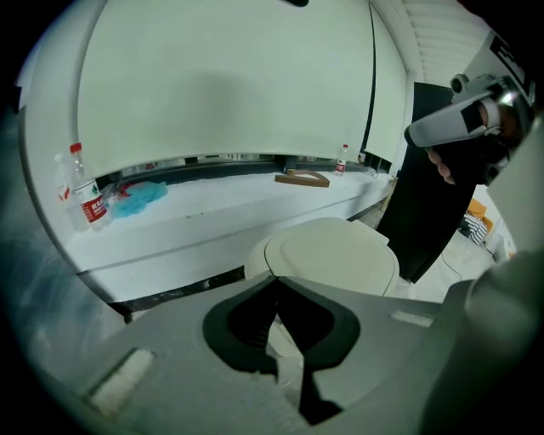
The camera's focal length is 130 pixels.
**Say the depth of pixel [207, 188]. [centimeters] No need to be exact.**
44 cm.

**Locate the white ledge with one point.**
[212, 211]

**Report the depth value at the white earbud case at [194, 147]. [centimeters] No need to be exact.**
Not in this picture.

